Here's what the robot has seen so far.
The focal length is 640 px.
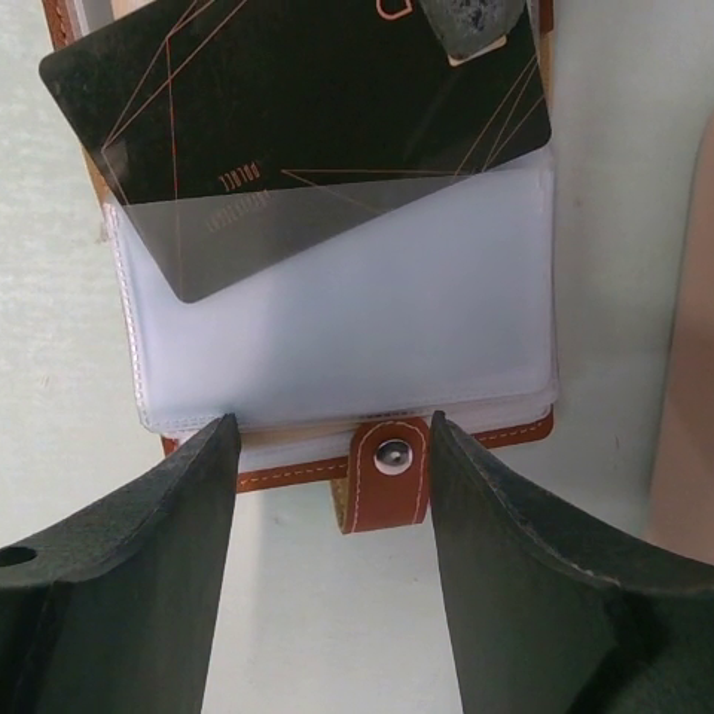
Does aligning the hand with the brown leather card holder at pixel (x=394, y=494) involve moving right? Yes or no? Yes
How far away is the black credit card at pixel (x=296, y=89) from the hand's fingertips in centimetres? 7.3 centimetres
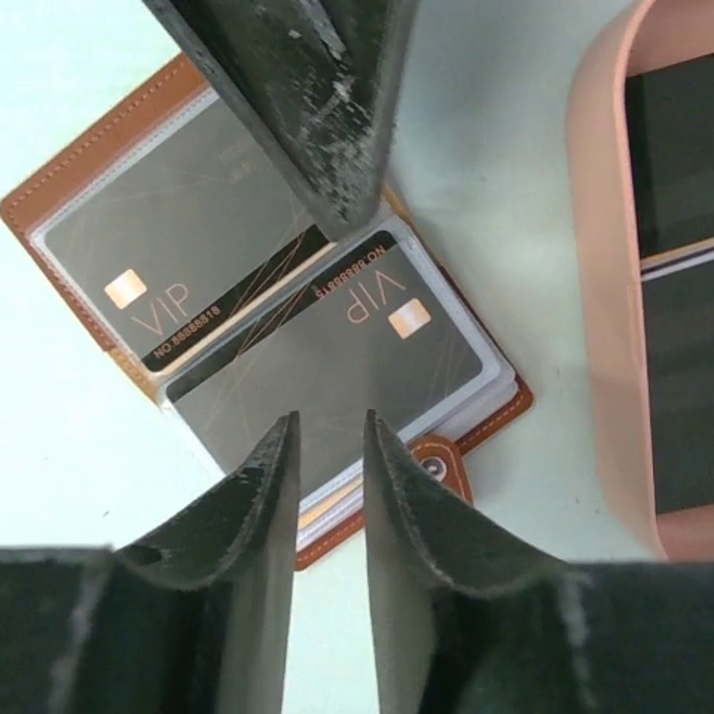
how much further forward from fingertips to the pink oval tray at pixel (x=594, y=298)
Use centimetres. 5.7 centimetres
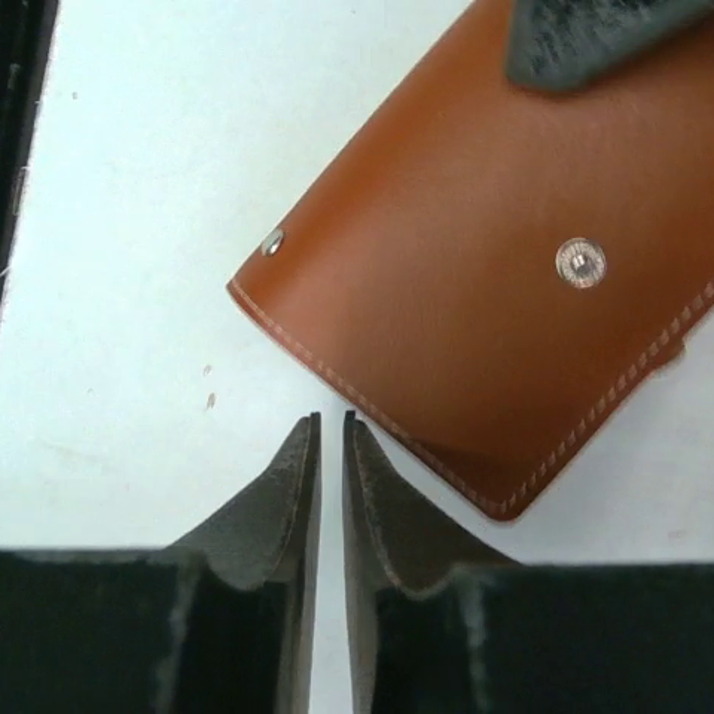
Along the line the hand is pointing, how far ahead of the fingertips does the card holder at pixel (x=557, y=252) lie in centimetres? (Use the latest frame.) 1.3 centimetres
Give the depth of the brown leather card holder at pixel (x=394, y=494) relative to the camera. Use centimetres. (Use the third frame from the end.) 16.1 centimetres
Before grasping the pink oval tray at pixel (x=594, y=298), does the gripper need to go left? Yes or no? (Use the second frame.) No
